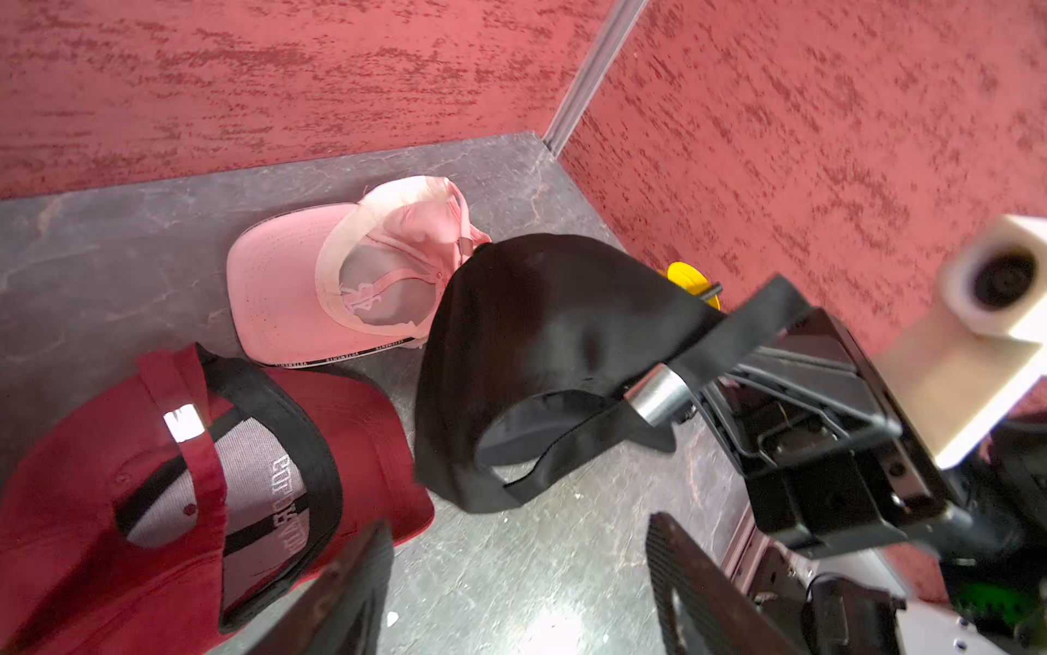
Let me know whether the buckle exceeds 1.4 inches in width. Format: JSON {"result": false}
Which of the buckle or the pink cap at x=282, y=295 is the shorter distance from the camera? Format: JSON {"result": "buckle"}
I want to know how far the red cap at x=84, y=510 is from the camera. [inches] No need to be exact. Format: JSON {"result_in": 8}
